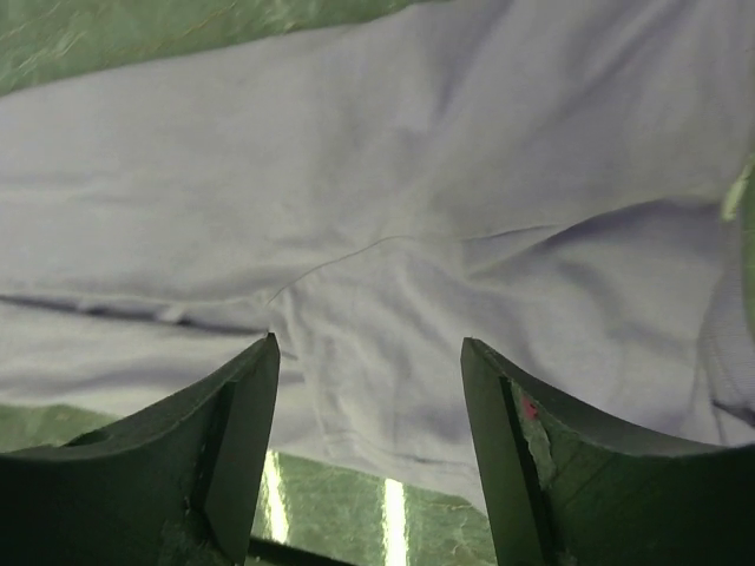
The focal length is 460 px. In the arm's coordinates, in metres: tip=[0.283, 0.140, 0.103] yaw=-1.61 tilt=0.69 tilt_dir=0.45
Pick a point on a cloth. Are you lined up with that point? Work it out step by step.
Cloth: at (504, 173)
Where the gripper would land if it went straight down: (436, 280)
Error right in the picture ~ 0.032 m
Error up in the picture ~ 0.052 m
Picture right, in the arm's axes = (cos(yaw), sin(yaw)) = (cos(-1.61), sin(-1.61)) = (-0.039, -0.999)
Picture up, in the arm's axes = (-sin(yaw), cos(yaw)) = (0.999, -0.039)
Move = error right * picture right + error up * picture up = 0.032 * (-0.039, -0.999) + 0.052 * (0.999, -0.039) = (0.051, -0.034) m
Goal = tip + move = (0.283, 0.140) + (0.051, -0.034) = (0.334, 0.106) m
Length of the move = sqrt(0.051**2 + (-0.034)**2) = 0.061 m
Lined up (within 0.02 m)? 0.061 >= 0.02, so no
